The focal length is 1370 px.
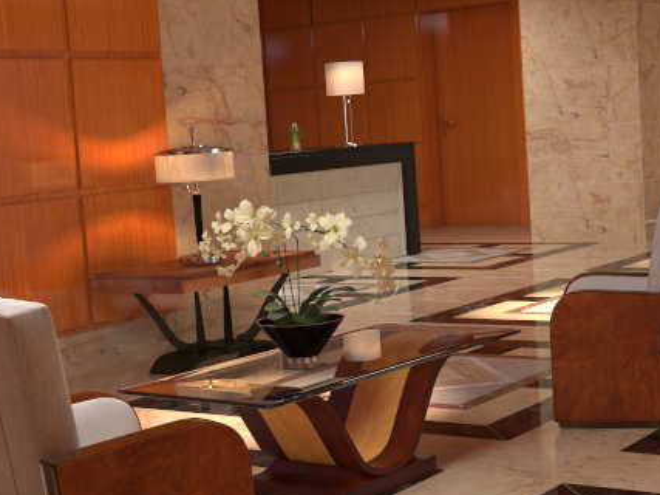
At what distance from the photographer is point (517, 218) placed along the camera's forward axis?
16669 mm

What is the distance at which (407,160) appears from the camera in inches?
542

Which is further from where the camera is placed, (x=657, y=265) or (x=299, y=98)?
(x=299, y=98)

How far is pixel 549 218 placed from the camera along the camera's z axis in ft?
47.7

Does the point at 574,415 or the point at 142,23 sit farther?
the point at 142,23

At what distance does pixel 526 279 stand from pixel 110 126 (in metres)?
4.34

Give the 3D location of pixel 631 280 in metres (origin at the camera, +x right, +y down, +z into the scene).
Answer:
(1.39, 0.15, 6.30)

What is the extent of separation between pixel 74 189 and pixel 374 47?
31.6 ft

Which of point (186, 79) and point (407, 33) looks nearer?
point (186, 79)

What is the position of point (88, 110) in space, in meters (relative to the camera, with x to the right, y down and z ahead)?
(-1.42, -0.80, 8.06)

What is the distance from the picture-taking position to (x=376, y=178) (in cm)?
1344

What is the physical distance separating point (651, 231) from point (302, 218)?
12.8 ft

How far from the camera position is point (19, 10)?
7638 mm

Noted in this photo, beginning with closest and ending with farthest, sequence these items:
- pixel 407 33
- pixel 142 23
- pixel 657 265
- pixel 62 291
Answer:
1. pixel 657 265
2. pixel 62 291
3. pixel 142 23
4. pixel 407 33

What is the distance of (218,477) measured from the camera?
366 centimetres

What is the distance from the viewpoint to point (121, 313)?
8.28m

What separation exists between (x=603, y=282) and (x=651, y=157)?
26.5 ft

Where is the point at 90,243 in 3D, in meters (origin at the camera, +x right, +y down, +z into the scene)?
(-1.41, -0.02, 8.07)

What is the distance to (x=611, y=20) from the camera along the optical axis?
1389 cm

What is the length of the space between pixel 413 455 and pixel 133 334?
3566 mm

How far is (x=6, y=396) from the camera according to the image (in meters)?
3.54

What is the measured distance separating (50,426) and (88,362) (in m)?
4.71

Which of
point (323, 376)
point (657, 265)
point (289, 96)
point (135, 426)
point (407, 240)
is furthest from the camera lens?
point (289, 96)
